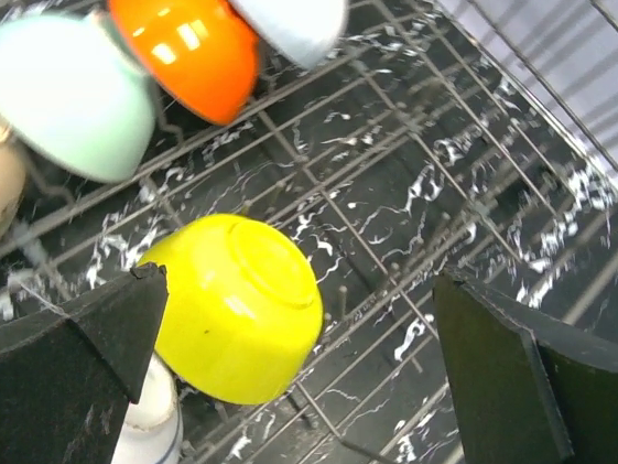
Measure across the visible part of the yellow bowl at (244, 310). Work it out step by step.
True size ≈ 10.1 cm
Edges: (218, 213), (253, 403)
Size in pixels = sqrt((253 - 218)^2 + (403 - 213)^2) = 193 px
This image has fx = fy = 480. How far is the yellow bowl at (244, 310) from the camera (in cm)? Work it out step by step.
Distance from the camera = focal length * true size / size in pixels = 480 * 10.1 / 193 = 25.1 cm
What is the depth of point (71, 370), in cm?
9.2
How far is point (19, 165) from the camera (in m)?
0.268
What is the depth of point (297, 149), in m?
0.438
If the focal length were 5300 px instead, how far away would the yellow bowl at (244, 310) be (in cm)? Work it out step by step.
Distance from the camera = focal length * true size / size in pixels = 5300 * 10.1 / 193 = 277.4 cm
